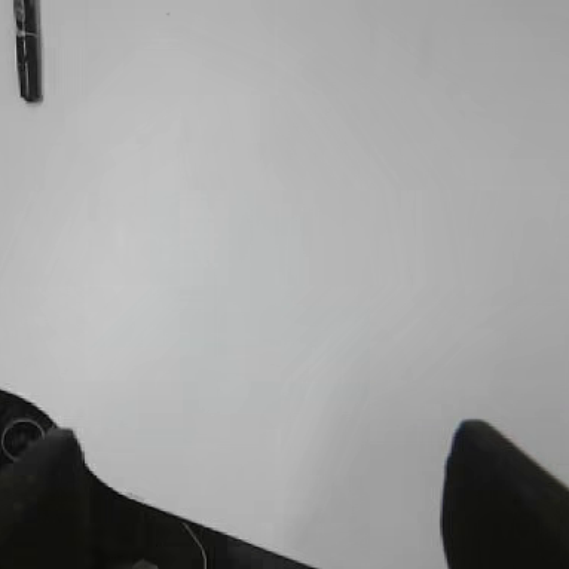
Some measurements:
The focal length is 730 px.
Question: To center the dark pen seen at column 28, row 66 on the gripper's axis, what sideways and vertical motion is required, in centimeters? Count right and down as positive.
Answer: -10.1, -4.5

Question: What distance along the pointing axis separates the jaws from the dark pen seen at column 28, row 66, in centimeters?
Answer: 24.3

